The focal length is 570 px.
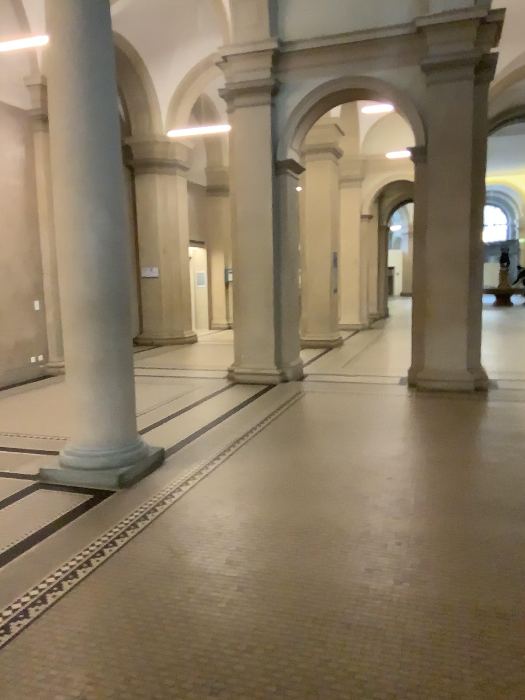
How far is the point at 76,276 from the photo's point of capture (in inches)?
172

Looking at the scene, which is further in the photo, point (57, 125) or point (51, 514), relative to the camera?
point (57, 125)

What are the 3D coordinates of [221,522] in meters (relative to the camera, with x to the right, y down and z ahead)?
(-0.25, 1.13, 3.62)

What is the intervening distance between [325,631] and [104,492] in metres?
2.20

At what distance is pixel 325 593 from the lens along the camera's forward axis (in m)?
2.80

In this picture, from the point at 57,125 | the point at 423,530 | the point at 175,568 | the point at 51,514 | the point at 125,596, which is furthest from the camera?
the point at 57,125

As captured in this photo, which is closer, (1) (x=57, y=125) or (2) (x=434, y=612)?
(2) (x=434, y=612)

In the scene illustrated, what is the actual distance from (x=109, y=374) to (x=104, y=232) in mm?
1083

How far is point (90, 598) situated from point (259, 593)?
2.70 ft

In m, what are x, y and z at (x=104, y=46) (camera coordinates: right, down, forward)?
(-1.15, -2.15, 4.18)

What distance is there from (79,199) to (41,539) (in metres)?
2.39

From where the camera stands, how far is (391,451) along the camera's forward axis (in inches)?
193

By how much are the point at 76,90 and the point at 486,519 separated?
4093mm

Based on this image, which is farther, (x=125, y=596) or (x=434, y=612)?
(x=125, y=596)

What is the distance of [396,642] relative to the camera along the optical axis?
2.43 meters

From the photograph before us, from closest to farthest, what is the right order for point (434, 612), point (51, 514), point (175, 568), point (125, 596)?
point (434, 612), point (125, 596), point (175, 568), point (51, 514)

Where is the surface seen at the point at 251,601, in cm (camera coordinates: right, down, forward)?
(-5, 124, 274)

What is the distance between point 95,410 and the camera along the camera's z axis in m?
4.48

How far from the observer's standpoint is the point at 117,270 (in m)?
4.38

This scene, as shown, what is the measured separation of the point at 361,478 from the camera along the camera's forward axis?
4.32 m

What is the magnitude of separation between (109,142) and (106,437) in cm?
226

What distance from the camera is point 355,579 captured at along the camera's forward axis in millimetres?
2916

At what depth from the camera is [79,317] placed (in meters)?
4.41
